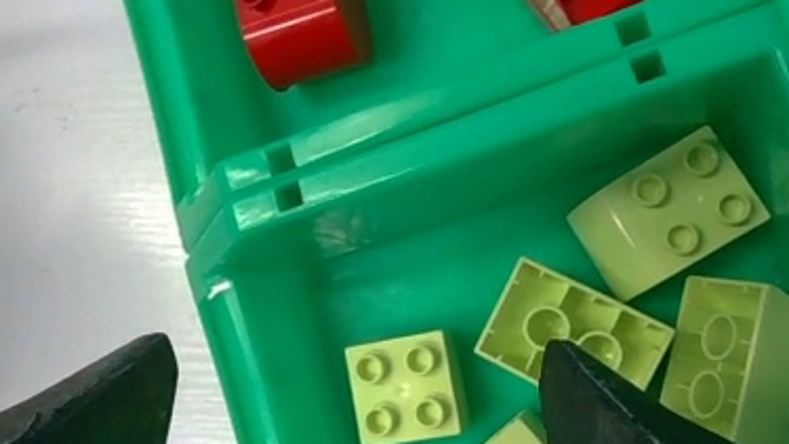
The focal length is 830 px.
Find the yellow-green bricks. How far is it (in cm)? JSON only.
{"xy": [663, 209], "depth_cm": 23.1}
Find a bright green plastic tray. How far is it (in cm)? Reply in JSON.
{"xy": [240, 209], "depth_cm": 20.7}
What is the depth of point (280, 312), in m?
0.256
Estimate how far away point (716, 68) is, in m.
0.177
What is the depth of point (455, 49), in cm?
27.2
